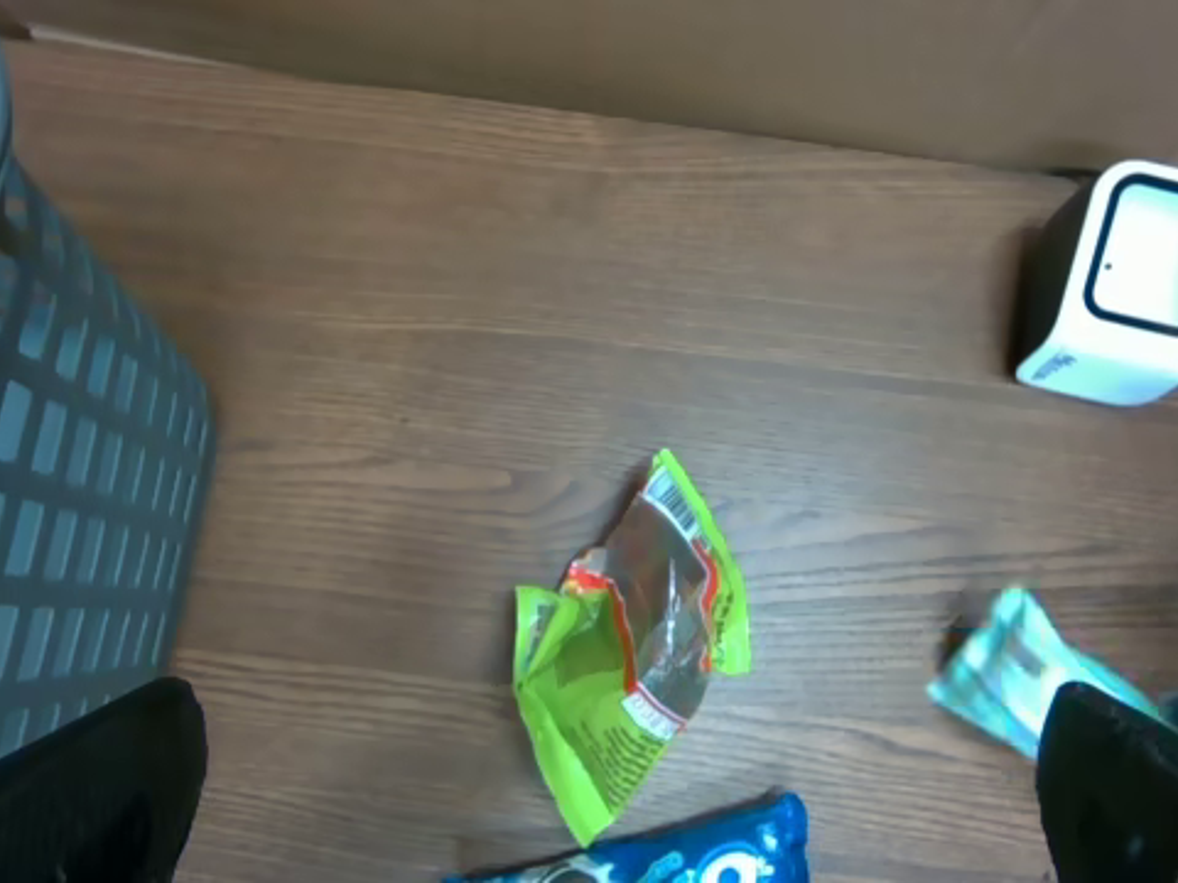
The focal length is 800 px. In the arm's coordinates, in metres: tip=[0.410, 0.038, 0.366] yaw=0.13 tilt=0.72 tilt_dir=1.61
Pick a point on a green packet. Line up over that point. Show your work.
Green packet: pixel (627, 636)
Going straight down, the gripper lands at: (561, 674)
Error right in the image ≈ 0.033 m
Error up in the image ≈ 0.020 m
Image right, in the arm's axes = (cos(yaw), sin(yaw)) = (cos(0.13), sin(0.13)) = (0.992, 0.130)
Image up, in the arm's axes = (-sin(yaw), cos(yaw)) = (-0.130, 0.992)
Move = error right × image right + error up × image up = 0.033 × (0.992, 0.130) + 0.020 × (-0.130, 0.992) = (0.030, 0.024) m
New position = tip + move = (0.410, 0.038) + (0.030, 0.024) = (0.440, 0.062) m
Length of the move = √(0.030² + 0.024²) = 0.038 m
Lined up already (within 0.02 m)? 0.038 ≥ 0.02, so no
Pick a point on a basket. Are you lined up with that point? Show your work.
Basket: pixel (15, 408)
Going straight down, the gripper lands at: (561, 674)
Error right in the image ≈ -0.190 m
Error up in the image ≈ 0.088 m
Image right, in the arm's axes = (cos(yaw), sin(yaw)) = (cos(0.13), sin(0.13)) = (0.992, 0.130)
Image up, in the arm's axes = (-sin(yaw), cos(yaw)) = (-0.130, 0.992)
Move = error right × image right + error up × image up = -0.190 × (0.992, 0.130) + 0.088 × (-0.130, 0.992) = (-0.200, 0.063) m
New position = tip + move = (0.410, 0.038) + (-0.200, 0.063) = (0.210, 0.101) m
Length of the move = √((-0.200)² + 0.063²) = 0.210 m
Lined up (within 0.02 m)? 0.210 ≥ 0.02, so no
